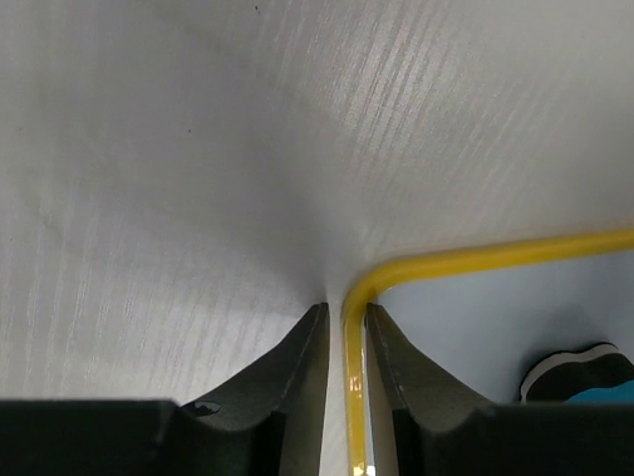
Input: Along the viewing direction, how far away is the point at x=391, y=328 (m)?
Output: 0.12
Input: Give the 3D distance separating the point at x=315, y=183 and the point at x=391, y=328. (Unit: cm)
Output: 4
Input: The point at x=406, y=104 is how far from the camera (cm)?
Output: 12
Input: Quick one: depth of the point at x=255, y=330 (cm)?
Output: 15
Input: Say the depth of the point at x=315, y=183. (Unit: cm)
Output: 13
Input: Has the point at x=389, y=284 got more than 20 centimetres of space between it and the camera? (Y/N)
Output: N
